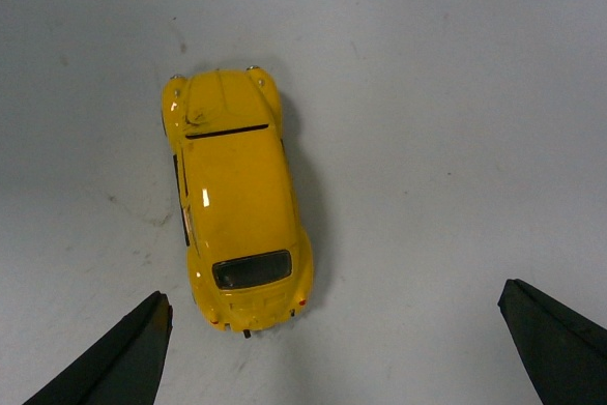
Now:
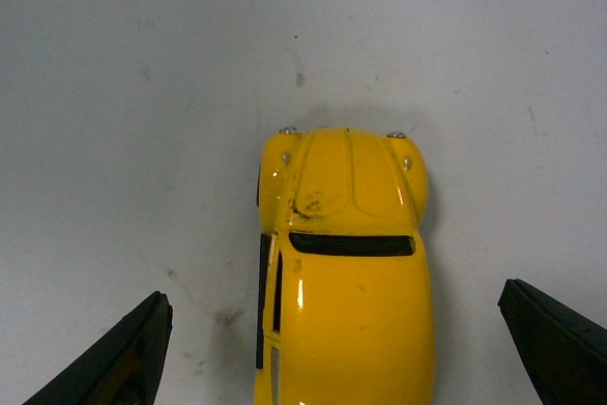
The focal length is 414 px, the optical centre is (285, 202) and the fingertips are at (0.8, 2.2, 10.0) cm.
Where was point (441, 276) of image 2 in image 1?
[309, 163]
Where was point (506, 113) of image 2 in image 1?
[335, 48]
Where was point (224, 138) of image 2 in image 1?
[134, 97]
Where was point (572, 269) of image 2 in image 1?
[398, 144]
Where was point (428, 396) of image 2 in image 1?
[295, 214]
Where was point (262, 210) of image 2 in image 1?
[170, 138]
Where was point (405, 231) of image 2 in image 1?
[264, 122]
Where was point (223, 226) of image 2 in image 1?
[145, 158]
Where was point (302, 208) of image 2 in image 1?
[193, 120]
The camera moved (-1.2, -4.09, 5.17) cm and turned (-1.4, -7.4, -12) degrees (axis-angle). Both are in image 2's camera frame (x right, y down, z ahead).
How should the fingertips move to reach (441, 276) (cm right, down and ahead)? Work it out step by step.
Match in image 1: (309, 163)
Lens distortion: small
Corrected for the turn = (309, 163) rotated by (1.4, 7.4, 12) degrees = (372, 164)
Disparity in y = 164 - 276 = -112 px
Pixels from centre = 164 - 202 = -38 px
Depth = (focal length * move down - pixels from centre * move ahead) / disparity = (414 * (-4.09) - (-38) * 5.17) / (-112) = (-1693.26 - (-196.46)) / (-112) = -1496.8 / (-112) = 13.4 cm
Right of the camera = (x - centre x) * depth / focal length = (441 - 285) * 13.4 / 414 = 5.0 cm
Down from the camera = (y - centre y) * depth / focal length = (276 - 202) * 13.4 / 414 = 2.4 cm
Offset = (right, down, depth) - fingertips = (5.0, 2.4, 13.4) - (0.8, 2.2, 10.0) = (4.2, 0.2, 3.4) cm
Would closing now pinch that exact spot? no
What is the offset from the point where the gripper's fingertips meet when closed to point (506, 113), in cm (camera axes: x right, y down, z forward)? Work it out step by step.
Match in image 1: (335, 48)
Lens distortion: small
Corrected for the turn = (335, 48) rotated by (1.4, 7.4, 12) degrees = (424, 52)
Disparity in x = 424 - 506 = -82 px
Pixels from centre = 424 - 285 = 139 px
Depth = (focal length * move right - pixels from centre * move ahead) / disparity = (414 * (-1.2) - 139 * 5.17) / (-82) = (-496.8 - 718.63) / (-82) = -1215.43 / (-82) = 14.8 cm
Right of the camera = (x - centre x) * depth / focal length = (506 - 285) * 14.8 / 414 = 7.9 cm
Down from the camera = (y - centre y) * depth / focal length = (113 - 202) * 14.8 / 414 = -3.2 cm
Offset = (right, down, depth) - fingertips = (7.9, -3.2, 14.8) - (0.8, 2.2, 10.0) = (7.1, -5.4, 4.8) cm
Would closing now pinch that exact spot? no
